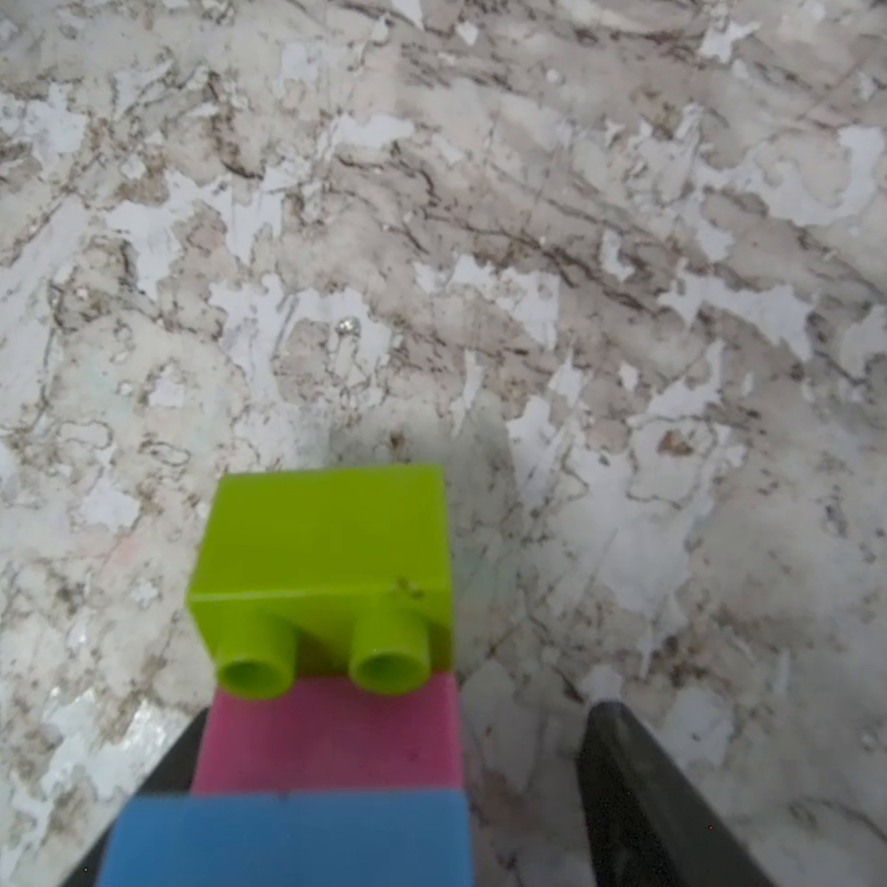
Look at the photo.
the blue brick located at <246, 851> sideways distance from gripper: 1.3 centimeters to the left
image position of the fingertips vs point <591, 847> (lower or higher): higher
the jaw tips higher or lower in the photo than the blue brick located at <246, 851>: higher
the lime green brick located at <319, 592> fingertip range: 4.0 centimeters
